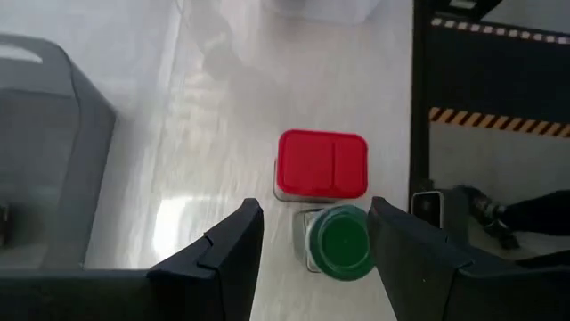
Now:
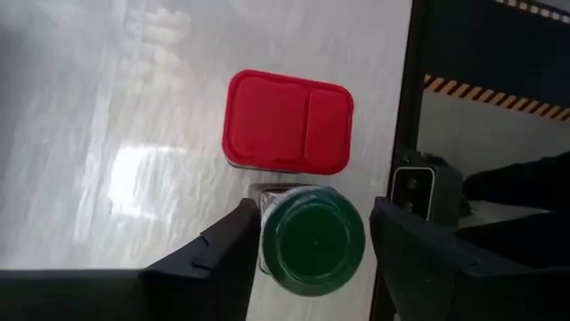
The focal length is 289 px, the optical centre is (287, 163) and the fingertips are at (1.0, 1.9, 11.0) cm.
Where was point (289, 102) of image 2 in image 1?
[322, 149]
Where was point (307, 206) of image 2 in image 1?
[336, 217]
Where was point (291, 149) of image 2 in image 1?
[325, 181]
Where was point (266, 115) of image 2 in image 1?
[306, 159]
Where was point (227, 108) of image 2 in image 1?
[279, 156]
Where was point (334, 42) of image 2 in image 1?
[351, 99]
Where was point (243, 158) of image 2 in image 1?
[292, 190]
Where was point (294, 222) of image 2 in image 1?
[328, 229]
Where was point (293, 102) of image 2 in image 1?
[324, 148]
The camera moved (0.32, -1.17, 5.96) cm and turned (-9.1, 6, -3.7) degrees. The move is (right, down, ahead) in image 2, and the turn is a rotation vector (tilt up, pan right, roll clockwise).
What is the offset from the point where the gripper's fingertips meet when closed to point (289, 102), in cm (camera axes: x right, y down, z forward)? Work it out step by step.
Same point in image 1: (322, 149)
Lens distortion: small
Corrected for the turn = (322, 149) rotated by (9.1, -6, 3.7) degrees = (294, 104)
Shift in x = 294 - 289 = 5 px, too small to triangulate
Depth by eye ≈ 13.7 cm
Right of the camera = (x - centre x) * depth / focal length = (289 - 287) * 13.7 / 289 = 0.1 cm
Down from the camera = (y - centre y) * depth / focal length = (102 - 163) * 13.7 / 289 = -2.9 cm
From the fingertips = (right, down, depth) - fingertips = (0.1, -2.9, 13.7) - (1.0, 1.9, 11.0) = (-0.9, -4.8, 2.7) cm
Between the fingers? no
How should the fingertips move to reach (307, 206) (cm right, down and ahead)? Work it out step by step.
Same point in image 1: (336, 217)
Lens distortion: small
Corrected for the turn = (336, 217) rotated by (9.1, -6, 3.7) degrees = (303, 172)
Shift in y = 172 - 206 = -34 px
Pixels from centre = 172 - 163 = 9 px
Depth = (focal length * move down - pixels from centre * move ahead) / shift = (289 * (-1.17) - 9 * 5.96) / (-34) = (-338.13 - 53.64) / (-34) = -391.77 / (-34) = 11.5 cm
Right of the camera = (x - centre x) * depth / focal length = (307 - 287) * 11.5 / 289 = 0.8 cm
Down from the camera = (y - centre y) * depth / focal length = (206 - 163) * 11.5 / 289 = 1.7 cm
From the fingertips = (right, down, depth) - fingertips = (0.8, 1.7, 11.5) - (1.0, 1.9, 11.0) = (-0.2, -0.2, 0.5) cm
Between the fingers? maybe
